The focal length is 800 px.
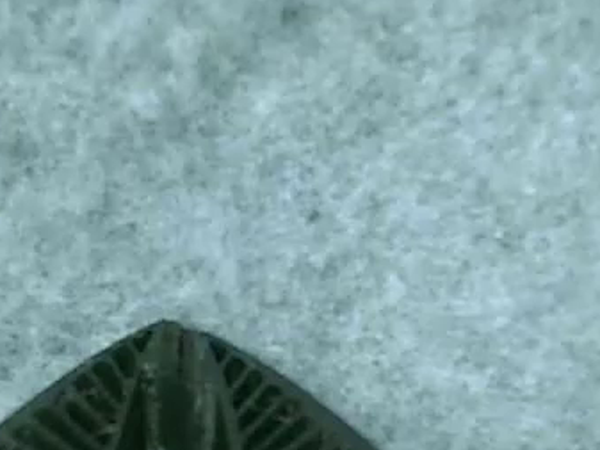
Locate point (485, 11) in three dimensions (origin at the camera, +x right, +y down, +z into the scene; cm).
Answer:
(2.3, -2.7, 10.1)

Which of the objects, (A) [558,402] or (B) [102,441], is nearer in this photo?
(B) [102,441]

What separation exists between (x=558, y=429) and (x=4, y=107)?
3.46 inches

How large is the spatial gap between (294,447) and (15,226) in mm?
48

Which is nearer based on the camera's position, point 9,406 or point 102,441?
point 102,441

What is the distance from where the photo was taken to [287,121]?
0.344 ft

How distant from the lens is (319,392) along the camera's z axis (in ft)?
0.381

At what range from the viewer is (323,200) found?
108 millimetres

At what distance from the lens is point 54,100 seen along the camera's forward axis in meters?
0.103

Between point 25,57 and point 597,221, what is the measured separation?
7.8 centimetres

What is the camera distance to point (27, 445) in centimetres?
9.2

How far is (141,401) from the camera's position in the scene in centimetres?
10.4

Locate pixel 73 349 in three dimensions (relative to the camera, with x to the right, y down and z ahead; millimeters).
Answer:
(-32, 18, 114)

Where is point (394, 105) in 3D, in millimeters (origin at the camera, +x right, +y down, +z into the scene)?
(12, -15, 104)

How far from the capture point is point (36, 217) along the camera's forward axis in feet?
0.354

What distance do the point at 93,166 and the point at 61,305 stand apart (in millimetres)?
21

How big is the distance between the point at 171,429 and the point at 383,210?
0.041m

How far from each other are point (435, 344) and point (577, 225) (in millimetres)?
25

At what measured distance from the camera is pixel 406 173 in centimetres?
10.7

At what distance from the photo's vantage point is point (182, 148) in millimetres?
105
